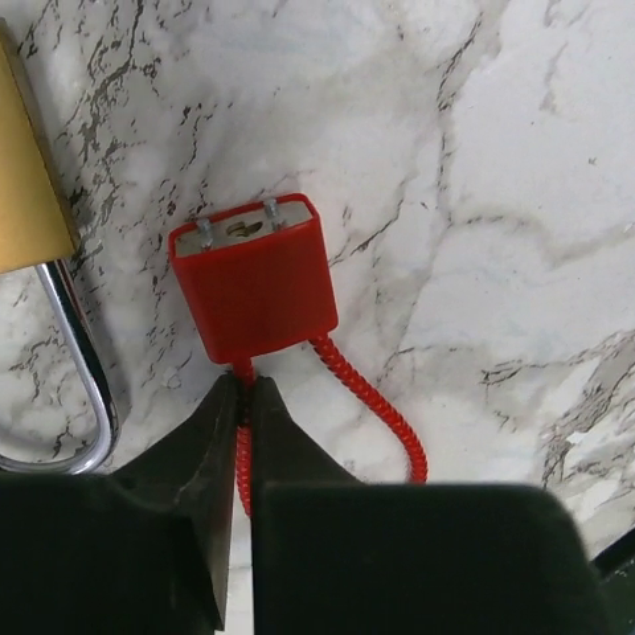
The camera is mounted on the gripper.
the red lock near (249, 263) depth (centimetres) ... 11
estimated width of the red lock near (249, 263) (centimetres) ... 3
